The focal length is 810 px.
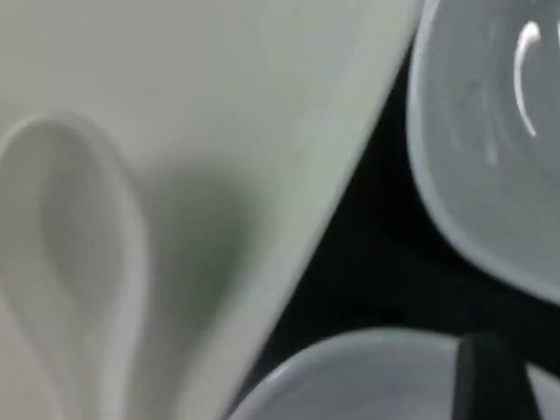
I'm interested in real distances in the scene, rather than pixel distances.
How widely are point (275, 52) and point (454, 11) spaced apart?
0.158ft

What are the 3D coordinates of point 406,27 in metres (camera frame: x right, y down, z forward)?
(0.031, -0.045, 0.198)

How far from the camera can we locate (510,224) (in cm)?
20.3

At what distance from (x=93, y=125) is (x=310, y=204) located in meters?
0.063

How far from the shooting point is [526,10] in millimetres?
213

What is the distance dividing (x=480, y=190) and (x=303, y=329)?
0.214 feet

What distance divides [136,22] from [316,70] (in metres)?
0.051

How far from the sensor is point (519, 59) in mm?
213

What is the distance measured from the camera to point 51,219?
22.9 centimetres

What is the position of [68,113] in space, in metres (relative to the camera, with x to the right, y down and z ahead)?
(-0.057, -0.026, 0.225)

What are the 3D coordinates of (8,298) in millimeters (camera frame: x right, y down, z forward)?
(-74, 24, 232)

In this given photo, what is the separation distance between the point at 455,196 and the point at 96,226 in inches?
3.89

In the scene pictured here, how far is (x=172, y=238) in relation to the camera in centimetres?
23.0

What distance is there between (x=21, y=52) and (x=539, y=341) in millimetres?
164

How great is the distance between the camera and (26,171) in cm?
22.8

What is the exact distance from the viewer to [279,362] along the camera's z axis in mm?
234

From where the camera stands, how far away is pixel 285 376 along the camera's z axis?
234 millimetres

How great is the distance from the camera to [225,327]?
22.9 cm
